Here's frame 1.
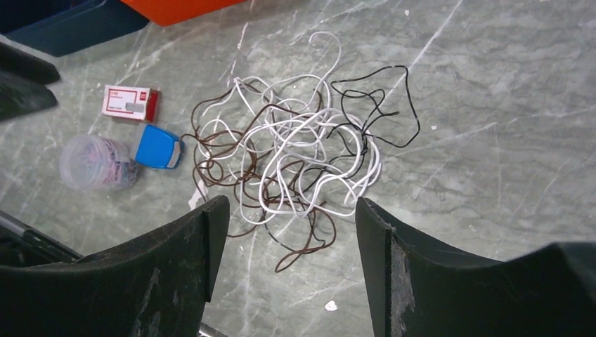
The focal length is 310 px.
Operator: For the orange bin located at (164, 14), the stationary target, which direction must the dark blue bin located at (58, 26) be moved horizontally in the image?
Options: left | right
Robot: right
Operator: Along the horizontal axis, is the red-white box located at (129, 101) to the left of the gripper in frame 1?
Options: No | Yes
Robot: Yes
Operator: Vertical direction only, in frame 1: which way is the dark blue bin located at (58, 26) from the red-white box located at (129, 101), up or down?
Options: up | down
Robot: up
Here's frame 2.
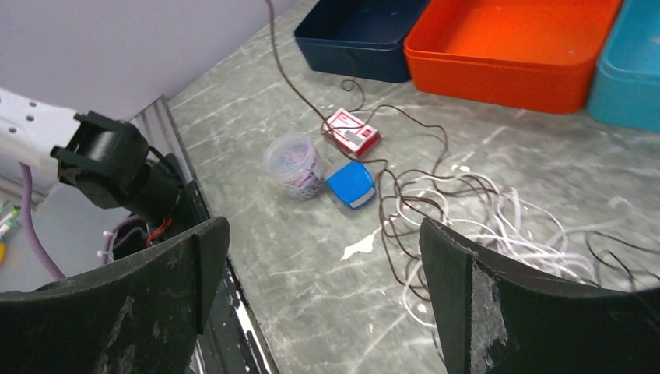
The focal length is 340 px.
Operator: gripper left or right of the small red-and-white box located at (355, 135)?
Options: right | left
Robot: left
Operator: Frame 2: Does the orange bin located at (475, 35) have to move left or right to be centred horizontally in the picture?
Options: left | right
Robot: left
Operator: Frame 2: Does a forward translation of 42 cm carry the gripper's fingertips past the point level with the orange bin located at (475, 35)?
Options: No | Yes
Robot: Yes
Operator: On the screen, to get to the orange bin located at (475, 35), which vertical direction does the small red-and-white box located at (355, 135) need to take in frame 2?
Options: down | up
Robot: up
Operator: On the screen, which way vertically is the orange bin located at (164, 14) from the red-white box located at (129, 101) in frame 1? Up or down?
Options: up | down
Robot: up
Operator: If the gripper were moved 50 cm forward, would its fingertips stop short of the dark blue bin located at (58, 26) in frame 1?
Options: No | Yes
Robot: No
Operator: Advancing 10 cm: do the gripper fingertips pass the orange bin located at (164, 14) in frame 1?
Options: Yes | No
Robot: No
